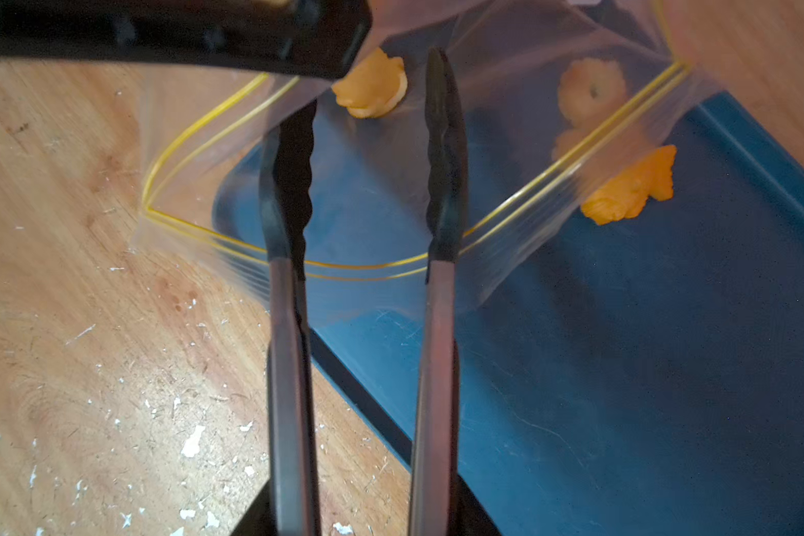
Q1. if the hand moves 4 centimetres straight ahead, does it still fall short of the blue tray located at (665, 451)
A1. Yes.

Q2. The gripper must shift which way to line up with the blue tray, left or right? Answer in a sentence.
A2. Aligning the TCP with the blue tray requires a shift to the right.

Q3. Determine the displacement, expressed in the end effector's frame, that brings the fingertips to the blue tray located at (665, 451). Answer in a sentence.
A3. The TCP reaches the blue tray located at (665, 451) after a tool-frame translation of 17.3 centimetres to the right, 7.6 centimetres down and 8.1 centimetres forward.

